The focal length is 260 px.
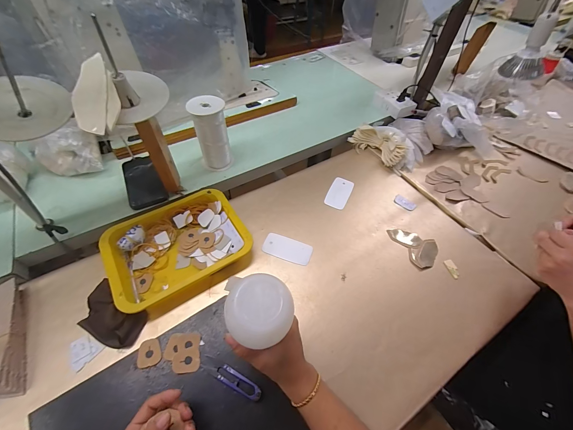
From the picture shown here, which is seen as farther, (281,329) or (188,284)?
(188,284)

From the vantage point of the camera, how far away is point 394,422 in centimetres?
37.5

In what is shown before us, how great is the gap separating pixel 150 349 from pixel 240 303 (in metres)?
0.26

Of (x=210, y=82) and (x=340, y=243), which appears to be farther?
(x=210, y=82)

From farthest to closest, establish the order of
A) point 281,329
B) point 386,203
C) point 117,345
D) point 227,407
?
point 386,203 → point 117,345 → point 227,407 → point 281,329

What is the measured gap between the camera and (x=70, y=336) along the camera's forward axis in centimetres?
42.6

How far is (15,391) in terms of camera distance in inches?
14.64

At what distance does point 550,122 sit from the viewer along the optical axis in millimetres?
869

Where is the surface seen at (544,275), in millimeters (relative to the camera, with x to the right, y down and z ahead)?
(425, 99, 422)

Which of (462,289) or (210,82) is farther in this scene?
(210,82)

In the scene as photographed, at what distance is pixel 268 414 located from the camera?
36.0 centimetres

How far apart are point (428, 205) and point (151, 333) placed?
0.66m

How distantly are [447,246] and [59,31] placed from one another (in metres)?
0.92

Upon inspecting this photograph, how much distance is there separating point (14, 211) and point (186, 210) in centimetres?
34.9

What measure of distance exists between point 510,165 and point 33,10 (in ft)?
3.84

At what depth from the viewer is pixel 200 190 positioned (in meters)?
0.60

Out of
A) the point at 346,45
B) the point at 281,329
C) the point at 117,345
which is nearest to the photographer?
the point at 281,329

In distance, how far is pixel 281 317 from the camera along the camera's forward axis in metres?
0.25

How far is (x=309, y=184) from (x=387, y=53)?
76.5 cm

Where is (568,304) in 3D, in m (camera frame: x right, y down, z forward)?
(0.443, 0.141, 0.402)

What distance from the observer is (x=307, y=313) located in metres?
0.47

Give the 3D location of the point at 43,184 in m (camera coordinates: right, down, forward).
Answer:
(-0.569, -0.072, 0.601)

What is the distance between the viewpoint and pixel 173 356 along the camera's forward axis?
391 millimetres
